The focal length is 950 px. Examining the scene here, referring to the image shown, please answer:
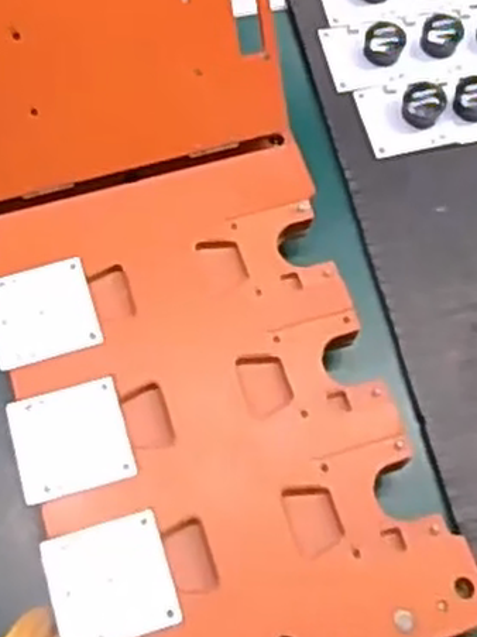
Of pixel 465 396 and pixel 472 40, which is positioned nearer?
pixel 465 396

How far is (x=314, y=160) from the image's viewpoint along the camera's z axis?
0.510 meters

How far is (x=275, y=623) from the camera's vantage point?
1.307 ft

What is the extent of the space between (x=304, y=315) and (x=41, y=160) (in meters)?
0.143

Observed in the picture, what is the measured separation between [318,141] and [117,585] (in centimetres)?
25.2

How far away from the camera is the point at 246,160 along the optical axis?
0.472 m

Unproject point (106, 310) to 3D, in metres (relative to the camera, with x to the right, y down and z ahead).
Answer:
(-0.061, -0.004, 0.439)

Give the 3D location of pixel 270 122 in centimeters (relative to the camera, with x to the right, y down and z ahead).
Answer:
(1.6, -9.6, 46.3)

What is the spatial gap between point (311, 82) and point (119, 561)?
0.279 meters

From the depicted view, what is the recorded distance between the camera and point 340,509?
418 millimetres

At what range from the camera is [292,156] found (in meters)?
0.475

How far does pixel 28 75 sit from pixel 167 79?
66 millimetres

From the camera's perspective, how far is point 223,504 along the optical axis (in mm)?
413

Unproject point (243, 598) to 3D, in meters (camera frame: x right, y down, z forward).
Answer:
(0.001, 0.110, 0.400)

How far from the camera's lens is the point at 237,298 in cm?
44.8

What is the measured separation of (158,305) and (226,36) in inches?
5.14

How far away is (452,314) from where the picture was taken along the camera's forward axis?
48.5cm

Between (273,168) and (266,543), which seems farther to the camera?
(273,168)

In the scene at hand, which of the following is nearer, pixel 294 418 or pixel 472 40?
pixel 294 418

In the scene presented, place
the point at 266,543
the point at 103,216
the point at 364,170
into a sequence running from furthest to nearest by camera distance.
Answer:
the point at 364,170 > the point at 103,216 > the point at 266,543

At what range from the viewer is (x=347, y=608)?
40.4 cm

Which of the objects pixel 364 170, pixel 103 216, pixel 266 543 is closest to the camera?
pixel 266 543

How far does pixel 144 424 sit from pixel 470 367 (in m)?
0.162
